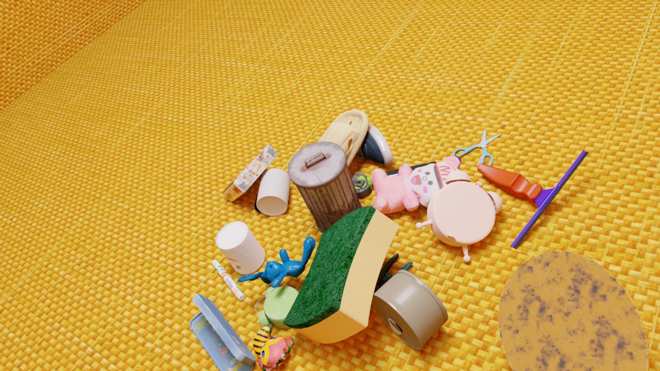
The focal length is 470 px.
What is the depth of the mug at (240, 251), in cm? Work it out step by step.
Edges: (224, 225), (257, 270)
Physical size across the view ~ 13.0 cm
Size in pixels = sqrt((257 - 224)**2 + (270 - 225)**2) = 56 px
Distance = focal length * physical size / size in pixels = 470 * 13.0 / 56 = 109.1 cm
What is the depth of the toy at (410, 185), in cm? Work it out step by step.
Edges: (371, 178), (460, 163)
Physical size across the view ~ 20.9 cm
Size in pixels = sqrt((460 - 371)**2 + (178 - 163)**2) = 90 px
Distance = focal length * physical size / size in pixels = 470 * 20.9 / 90 = 109.1 cm
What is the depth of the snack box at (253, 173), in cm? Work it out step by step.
Edges: (274, 149), (227, 199)
Physical size across the view ~ 18.4 cm
Size in pixels = sqrt((274 - 227)**2 + (199 - 149)**2) = 69 px
Distance = focal length * physical size / size in pixels = 470 * 18.4 / 69 = 125.3 cm
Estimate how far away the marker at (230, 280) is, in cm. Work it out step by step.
Edges: (212, 260), (243, 300)
Physical size across the view ~ 11.8 cm
Size in pixels = sqrt((243 - 212)**2 + (300 - 260)**2) = 51 px
Distance = focal length * physical size / size in pixels = 470 * 11.8 / 51 = 108.7 cm
